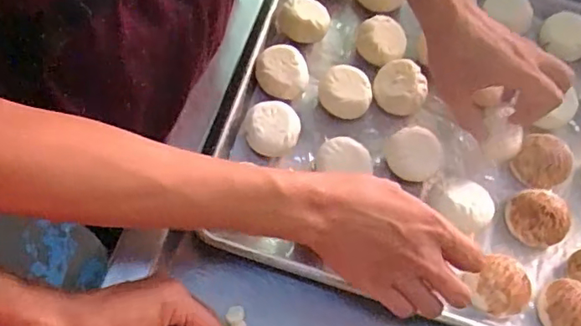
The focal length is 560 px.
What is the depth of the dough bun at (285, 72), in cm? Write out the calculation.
Opposite edges: (282, 44), (282, 100)
Physical size ≈ 5.7 cm
Size in the image = 100 - 44 = 56 px
Distance from the camera = focal length · physical size / size in the image = 560 · 5.7 / 56 = 57.0 cm
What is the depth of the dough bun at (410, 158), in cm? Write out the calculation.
Opposite edges: (385, 154), (443, 154)
Physical size ≈ 5.8 cm
Size in the image = 443 - 385 = 58 px
Distance from the camera = focal length · physical size / size in the image = 560 · 5.8 / 58 = 56.0 cm
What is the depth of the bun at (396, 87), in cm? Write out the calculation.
Opposite edges: (401, 58), (401, 117)
Physical size ≈ 6.1 cm
Size in the image = 117 - 58 = 59 px
Distance from the camera = focal length · physical size / size in the image = 560 · 6.1 / 59 = 57.9 cm
